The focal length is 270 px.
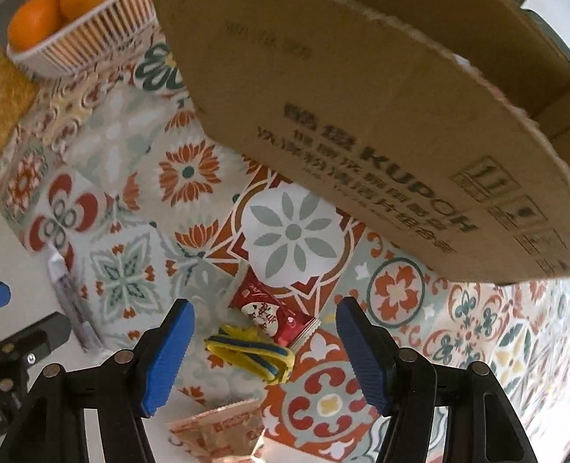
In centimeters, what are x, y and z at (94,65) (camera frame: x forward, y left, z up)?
(21.5, 22.2, 20.2)

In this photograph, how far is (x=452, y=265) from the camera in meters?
0.16

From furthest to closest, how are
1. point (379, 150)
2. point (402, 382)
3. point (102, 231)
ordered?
point (102, 231) > point (379, 150) > point (402, 382)

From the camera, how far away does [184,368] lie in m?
0.17

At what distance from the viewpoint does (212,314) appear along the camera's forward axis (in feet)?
0.59

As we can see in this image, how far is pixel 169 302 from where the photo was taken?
0.18 metres

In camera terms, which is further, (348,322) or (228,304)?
(228,304)

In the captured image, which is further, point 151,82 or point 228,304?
point 151,82

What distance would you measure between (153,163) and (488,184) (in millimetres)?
221

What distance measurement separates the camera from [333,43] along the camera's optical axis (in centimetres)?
6.3

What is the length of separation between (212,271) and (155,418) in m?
0.14

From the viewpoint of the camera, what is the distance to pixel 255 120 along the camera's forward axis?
13.4 cm

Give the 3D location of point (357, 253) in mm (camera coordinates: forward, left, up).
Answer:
(194, -54, -16)

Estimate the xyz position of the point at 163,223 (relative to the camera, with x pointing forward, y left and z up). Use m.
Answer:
(0.189, 0.092, 0.006)

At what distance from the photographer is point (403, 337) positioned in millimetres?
185

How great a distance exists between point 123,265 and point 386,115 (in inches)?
7.93

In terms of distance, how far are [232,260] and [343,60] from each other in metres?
0.15

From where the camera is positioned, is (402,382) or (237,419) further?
(237,419)

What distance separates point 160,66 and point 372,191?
0.24 meters

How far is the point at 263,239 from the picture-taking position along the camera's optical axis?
0.19 meters

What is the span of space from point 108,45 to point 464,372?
39.4cm

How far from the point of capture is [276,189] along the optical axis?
0.20 metres

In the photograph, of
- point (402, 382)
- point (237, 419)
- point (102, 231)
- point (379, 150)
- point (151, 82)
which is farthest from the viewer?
point (151, 82)
